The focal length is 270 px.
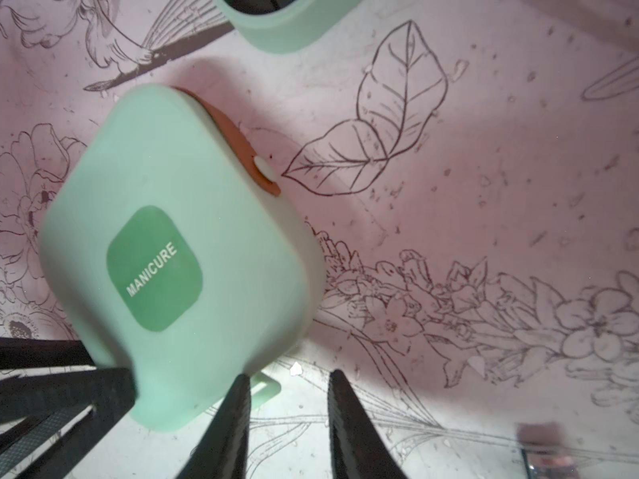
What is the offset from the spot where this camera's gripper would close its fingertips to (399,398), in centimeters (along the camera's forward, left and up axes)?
(1.7, -4.1, -1.0)

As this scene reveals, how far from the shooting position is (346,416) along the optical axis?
0.248 feet

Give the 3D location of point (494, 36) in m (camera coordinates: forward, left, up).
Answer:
(0.092, -0.055, 0.061)

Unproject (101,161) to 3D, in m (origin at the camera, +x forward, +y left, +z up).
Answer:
(0.098, 0.087, 0.029)

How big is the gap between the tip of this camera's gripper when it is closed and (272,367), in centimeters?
2.8

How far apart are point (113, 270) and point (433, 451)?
0.474 feet

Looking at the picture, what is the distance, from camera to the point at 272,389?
11.5cm

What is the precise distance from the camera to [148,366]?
0.341 feet

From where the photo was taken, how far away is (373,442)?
6.8 cm

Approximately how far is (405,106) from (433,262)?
5.3 centimetres

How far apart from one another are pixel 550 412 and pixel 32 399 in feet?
0.57

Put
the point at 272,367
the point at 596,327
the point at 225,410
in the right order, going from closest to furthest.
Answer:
the point at 225,410, the point at 596,327, the point at 272,367

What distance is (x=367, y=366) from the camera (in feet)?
0.37

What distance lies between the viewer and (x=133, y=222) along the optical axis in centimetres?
9.8

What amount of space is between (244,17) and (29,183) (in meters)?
0.17

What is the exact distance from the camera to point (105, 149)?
0.10 metres

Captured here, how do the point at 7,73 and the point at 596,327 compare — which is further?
the point at 7,73

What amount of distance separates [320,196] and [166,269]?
65 millimetres

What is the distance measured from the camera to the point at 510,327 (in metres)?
0.10

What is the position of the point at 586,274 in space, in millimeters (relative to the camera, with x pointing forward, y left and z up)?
(95, -83, -10)

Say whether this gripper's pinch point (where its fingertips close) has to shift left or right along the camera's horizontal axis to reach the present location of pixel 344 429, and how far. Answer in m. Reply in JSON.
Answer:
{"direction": "right", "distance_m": 0.016}

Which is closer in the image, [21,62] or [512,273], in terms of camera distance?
[512,273]

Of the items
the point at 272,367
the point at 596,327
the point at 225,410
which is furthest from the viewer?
the point at 272,367

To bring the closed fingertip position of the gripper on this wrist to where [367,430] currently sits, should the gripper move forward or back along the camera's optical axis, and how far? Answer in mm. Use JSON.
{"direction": "back", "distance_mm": 24}

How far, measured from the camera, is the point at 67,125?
0.13 meters

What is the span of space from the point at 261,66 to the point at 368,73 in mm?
43
